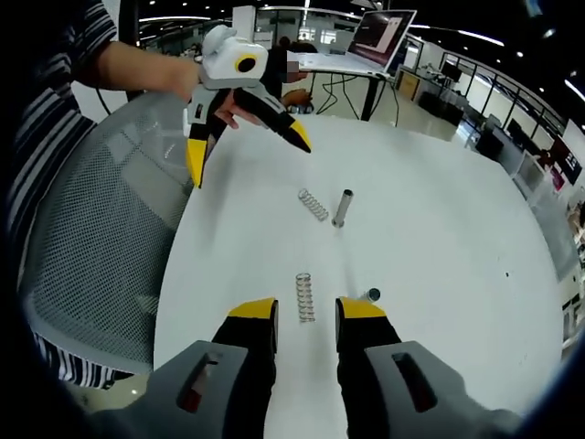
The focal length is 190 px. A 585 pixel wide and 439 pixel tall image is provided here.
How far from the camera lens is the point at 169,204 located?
259 millimetres

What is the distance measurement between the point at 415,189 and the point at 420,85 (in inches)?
198.54

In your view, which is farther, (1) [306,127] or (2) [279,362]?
(1) [306,127]

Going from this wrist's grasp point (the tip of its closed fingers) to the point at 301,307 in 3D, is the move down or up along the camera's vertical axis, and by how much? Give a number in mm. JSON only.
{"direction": "down", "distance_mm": 32}

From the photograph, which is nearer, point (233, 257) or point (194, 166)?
point (194, 166)

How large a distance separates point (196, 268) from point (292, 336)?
13.2cm

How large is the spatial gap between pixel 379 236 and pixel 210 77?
0.946ft

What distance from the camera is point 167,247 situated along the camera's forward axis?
0.240 m

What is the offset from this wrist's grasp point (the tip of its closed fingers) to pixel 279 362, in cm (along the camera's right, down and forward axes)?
(-2.3, 7.8, 2.1)

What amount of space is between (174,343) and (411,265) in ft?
0.986

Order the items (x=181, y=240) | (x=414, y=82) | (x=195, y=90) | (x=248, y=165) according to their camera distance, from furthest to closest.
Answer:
1. (x=414, y=82)
2. (x=248, y=165)
3. (x=181, y=240)
4. (x=195, y=90)

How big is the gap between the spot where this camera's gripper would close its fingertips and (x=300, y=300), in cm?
6.8

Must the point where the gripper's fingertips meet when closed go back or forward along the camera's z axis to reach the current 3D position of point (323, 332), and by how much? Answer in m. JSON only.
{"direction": "forward", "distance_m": 0.043}

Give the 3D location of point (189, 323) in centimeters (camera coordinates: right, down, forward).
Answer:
(-11.6, 11.3, 15.8)

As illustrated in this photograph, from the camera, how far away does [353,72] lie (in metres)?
0.389

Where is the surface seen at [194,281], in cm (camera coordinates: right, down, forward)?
(-12.0, 7.4, 18.9)

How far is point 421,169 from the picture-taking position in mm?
366

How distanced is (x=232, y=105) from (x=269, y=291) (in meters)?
0.255

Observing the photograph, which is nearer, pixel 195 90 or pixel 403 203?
pixel 195 90

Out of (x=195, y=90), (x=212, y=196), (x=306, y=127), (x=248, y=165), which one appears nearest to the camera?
(x=195, y=90)

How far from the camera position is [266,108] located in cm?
22.8

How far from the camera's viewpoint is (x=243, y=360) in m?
0.051

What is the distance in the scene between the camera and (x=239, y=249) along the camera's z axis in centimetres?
22.1

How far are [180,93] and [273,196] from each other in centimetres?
20.8

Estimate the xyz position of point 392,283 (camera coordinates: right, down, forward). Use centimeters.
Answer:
(11.2, 8.1, 20.4)

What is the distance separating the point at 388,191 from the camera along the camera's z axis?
304 mm

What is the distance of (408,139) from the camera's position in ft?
1.493
